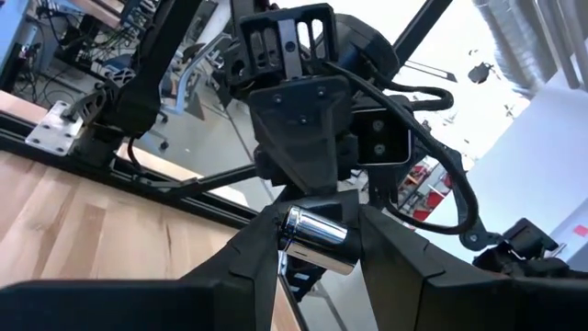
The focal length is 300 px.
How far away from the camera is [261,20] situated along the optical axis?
0.544 ft

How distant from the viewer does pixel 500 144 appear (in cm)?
359.2

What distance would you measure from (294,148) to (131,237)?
381 millimetres

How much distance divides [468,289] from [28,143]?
558 millimetres

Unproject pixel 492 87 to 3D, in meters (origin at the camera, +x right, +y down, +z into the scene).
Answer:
(2.537, -1.034, 3.799)

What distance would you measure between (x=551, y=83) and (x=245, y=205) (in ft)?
13.974

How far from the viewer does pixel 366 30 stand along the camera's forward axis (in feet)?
0.810

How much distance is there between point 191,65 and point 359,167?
2.486 m

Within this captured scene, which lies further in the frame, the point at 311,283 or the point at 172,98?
the point at 172,98

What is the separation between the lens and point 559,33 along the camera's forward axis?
116.59 inches

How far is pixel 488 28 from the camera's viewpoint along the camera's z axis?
3391 mm

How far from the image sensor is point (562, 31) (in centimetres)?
295.3

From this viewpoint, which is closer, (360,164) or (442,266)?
(442,266)

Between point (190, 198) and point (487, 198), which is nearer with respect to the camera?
point (190, 198)

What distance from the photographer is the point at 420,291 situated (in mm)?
61

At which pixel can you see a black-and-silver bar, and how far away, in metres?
(313, 241), 0.099 metres

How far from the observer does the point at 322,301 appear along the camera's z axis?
213.8 centimetres

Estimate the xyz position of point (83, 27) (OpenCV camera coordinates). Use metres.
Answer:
(-1.774, -1.174, 2.453)
